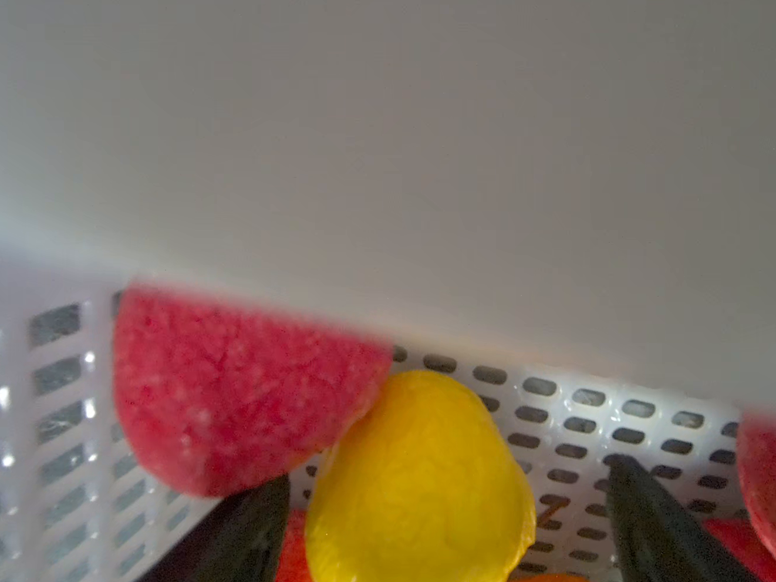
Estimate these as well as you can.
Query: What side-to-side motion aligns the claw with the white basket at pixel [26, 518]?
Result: Left: 8.4 cm.
